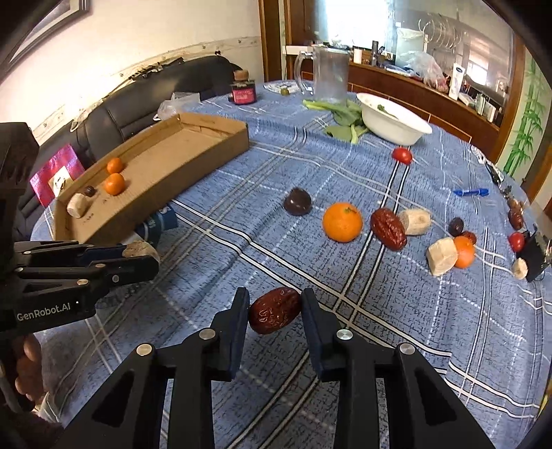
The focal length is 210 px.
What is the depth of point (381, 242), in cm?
18.3
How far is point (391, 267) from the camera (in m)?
0.166
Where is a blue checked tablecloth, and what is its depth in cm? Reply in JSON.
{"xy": [242, 193], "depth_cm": 23.0}
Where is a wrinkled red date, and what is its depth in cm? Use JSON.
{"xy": [275, 310], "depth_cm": 10.7}
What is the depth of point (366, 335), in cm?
13.4
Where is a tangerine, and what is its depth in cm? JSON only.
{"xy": [342, 222], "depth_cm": 17.0}
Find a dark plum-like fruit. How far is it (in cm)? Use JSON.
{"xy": [297, 201], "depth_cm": 19.7}
